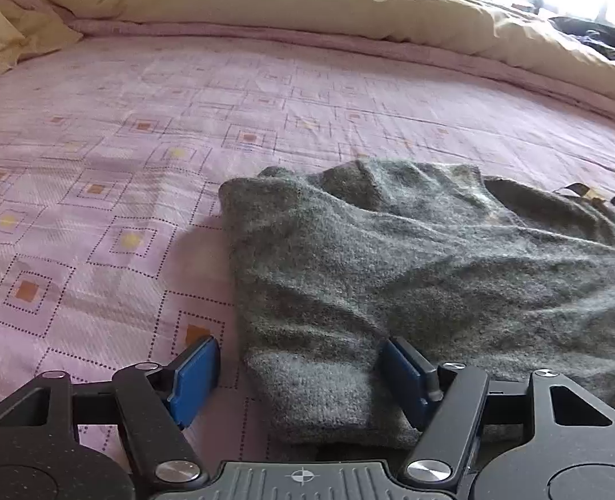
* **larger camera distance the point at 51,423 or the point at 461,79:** The point at 461,79
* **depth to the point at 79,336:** 15.1 centimeters
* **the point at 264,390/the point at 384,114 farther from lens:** The point at 384,114
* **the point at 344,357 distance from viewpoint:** 14.4 centimeters
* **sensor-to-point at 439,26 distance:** 58.5 centimeters
